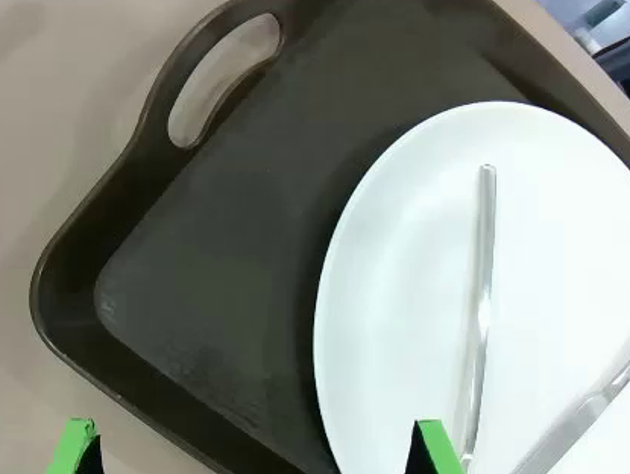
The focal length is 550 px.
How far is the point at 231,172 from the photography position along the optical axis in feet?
0.839

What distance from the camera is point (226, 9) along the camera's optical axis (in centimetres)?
25.7

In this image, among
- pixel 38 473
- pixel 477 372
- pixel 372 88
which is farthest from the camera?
pixel 372 88

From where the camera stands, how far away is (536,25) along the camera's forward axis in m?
0.334

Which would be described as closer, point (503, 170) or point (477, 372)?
point (477, 372)

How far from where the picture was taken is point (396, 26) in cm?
29.9

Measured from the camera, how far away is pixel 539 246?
0.289m

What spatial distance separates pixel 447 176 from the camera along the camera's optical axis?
0.898 feet

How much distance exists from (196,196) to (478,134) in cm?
14.9

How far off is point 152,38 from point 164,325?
0.143 meters

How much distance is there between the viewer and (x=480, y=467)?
9.99 inches

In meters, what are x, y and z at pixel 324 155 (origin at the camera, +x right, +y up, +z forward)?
(0.005, 0.040, 0.271)

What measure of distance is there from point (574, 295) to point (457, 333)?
84mm

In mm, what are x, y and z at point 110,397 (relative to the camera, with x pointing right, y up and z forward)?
(-83, -65, 206)

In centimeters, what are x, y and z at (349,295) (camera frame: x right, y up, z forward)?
(1.6, -2.6, 24.2)

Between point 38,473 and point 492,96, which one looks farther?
point 492,96

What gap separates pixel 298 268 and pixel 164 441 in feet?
0.328

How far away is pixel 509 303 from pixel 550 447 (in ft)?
0.278

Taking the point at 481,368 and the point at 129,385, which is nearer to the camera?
the point at 129,385

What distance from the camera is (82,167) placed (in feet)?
0.779

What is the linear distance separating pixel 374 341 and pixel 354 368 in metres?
0.016

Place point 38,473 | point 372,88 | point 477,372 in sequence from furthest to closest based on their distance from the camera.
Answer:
point 372,88 > point 477,372 > point 38,473

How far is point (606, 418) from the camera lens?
0.278 metres
